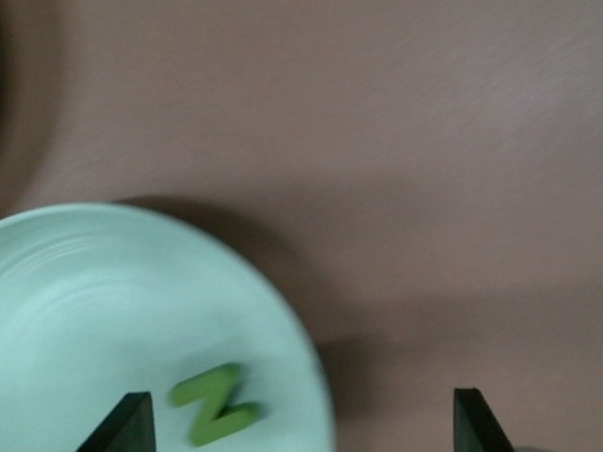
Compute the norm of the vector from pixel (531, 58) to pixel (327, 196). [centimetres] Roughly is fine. around 10 cm
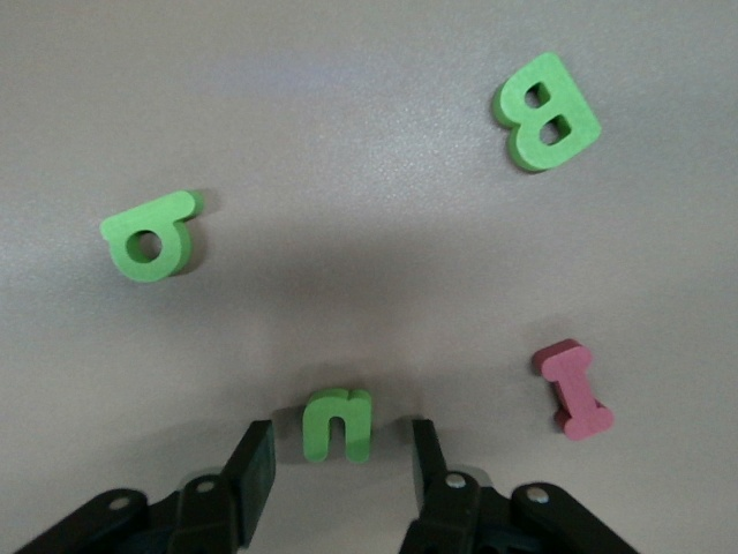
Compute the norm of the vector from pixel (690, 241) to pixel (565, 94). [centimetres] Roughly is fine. around 7 cm
